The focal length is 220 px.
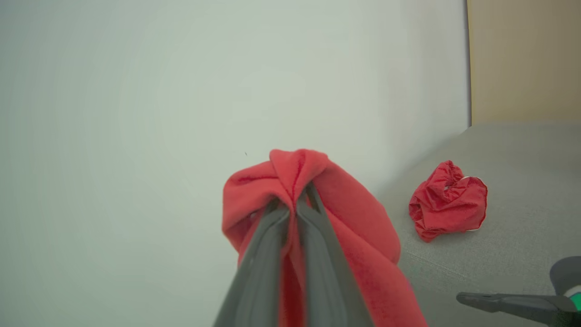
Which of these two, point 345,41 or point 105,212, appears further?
point 345,41

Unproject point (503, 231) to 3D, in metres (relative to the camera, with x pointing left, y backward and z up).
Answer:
(-0.437, -0.434, -0.122)

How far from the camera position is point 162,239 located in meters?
0.48

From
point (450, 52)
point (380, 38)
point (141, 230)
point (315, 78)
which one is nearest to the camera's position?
point (141, 230)

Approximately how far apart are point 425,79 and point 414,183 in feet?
1.93

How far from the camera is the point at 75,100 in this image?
0.37 metres

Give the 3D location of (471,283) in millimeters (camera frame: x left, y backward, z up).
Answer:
(-334, -392, -206)

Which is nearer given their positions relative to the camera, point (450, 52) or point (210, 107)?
point (210, 107)

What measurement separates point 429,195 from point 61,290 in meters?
0.76

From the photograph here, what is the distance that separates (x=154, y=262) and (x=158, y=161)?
0.22m

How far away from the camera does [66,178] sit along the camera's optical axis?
0.38m

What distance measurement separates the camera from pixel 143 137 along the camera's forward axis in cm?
43.8

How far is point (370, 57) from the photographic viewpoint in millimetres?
770

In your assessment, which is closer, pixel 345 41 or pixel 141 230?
pixel 141 230

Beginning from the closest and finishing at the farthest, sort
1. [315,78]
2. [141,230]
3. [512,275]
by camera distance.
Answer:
[512,275], [141,230], [315,78]

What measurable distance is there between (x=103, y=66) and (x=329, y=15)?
0.59 meters

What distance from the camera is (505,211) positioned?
47.7 cm

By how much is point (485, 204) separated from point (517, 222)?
0.08 meters

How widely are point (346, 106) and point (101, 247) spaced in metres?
0.75

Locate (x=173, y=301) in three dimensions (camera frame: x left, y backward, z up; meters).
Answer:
(0.281, -0.502, -0.304)

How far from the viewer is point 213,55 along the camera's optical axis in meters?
0.49

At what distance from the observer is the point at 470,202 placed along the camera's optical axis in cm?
42.8

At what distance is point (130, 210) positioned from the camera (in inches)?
17.31
